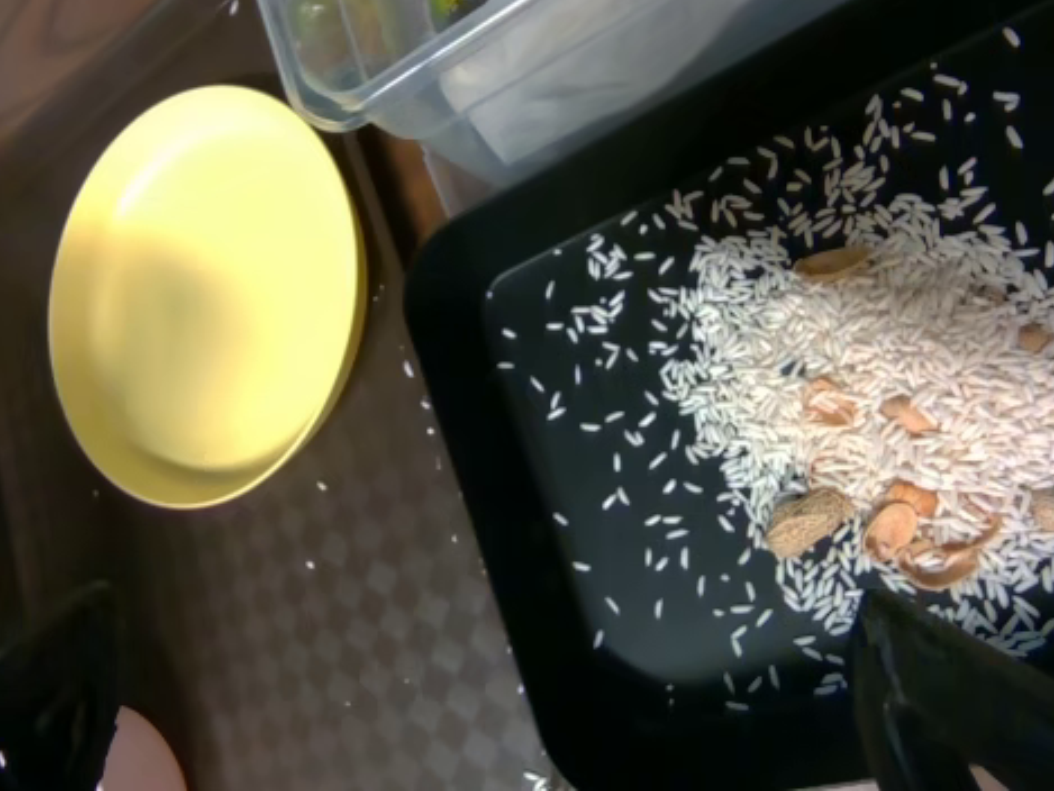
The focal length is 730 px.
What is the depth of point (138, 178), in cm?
34.5
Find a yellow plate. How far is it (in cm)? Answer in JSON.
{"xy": [207, 282], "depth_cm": 33.2}
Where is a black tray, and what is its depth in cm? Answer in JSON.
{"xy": [643, 731], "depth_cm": 23.8}
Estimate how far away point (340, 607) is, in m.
0.295
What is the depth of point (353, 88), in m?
0.184
